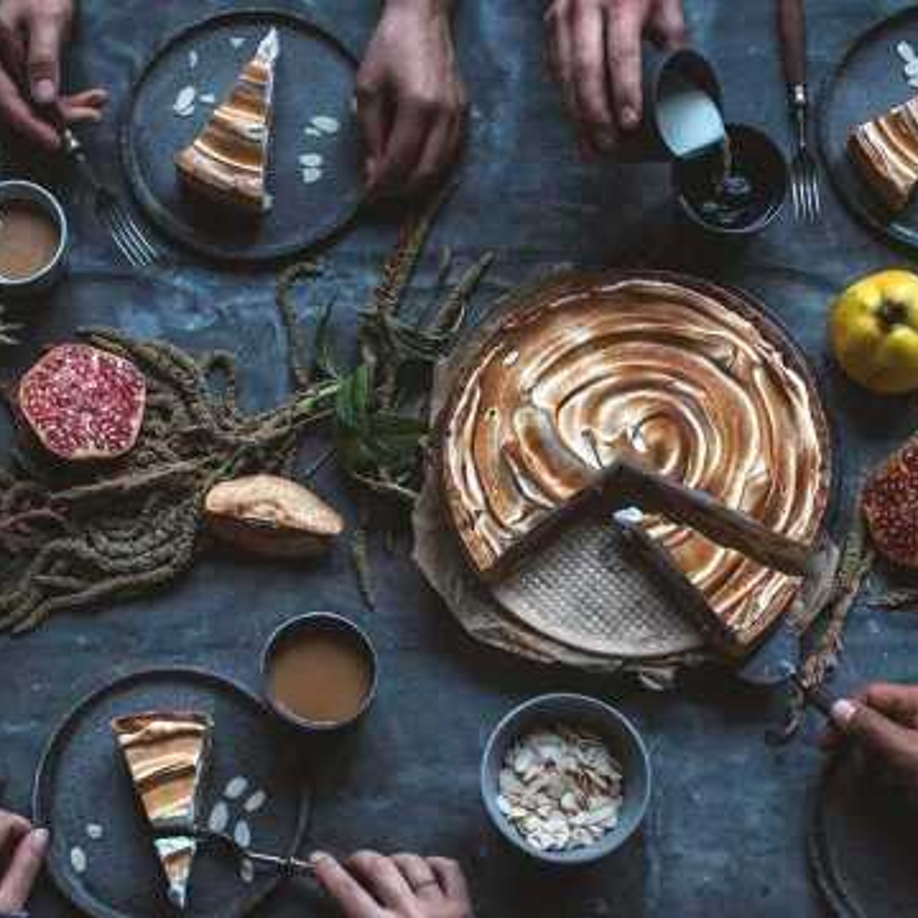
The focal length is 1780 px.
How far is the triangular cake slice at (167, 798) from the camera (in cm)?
234.8
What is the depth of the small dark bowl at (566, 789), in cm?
234.6
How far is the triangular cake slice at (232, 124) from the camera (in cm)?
253.7
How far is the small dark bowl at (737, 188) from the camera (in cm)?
252.7
